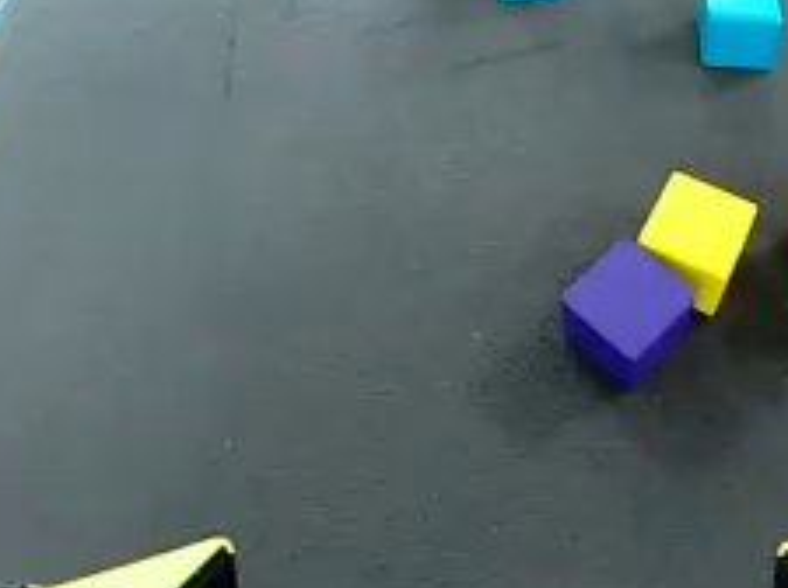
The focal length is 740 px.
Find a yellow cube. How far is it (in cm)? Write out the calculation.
Location: (698, 225)
Edge pixels: (649, 221), (735, 260)
Size in pixels = √((735 − 649)² + (260 − 221)²) = 94 px
True size ≈ 3.0 cm
Depth = focal length × true size ÷ size in pixels = 740 × 3.0 ÷ 94 = 23.6 cm
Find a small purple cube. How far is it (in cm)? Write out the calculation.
Location: (628, 306)
Edge pixels: (586, 271), (668, 352)
Size in pixels = √((668 − 586)² + (352 − 271)²) = 115 px
True size ≈ 3.5 cm
Depth = focal length × true size ÷ size in pixels = 740 × 3.5 ÷ 115 = 22.5 cm
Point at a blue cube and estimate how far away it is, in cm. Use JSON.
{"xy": [744, 22], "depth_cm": 26.7}
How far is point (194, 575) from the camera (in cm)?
10.1
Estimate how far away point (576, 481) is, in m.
0.225
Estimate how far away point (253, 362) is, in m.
0.256
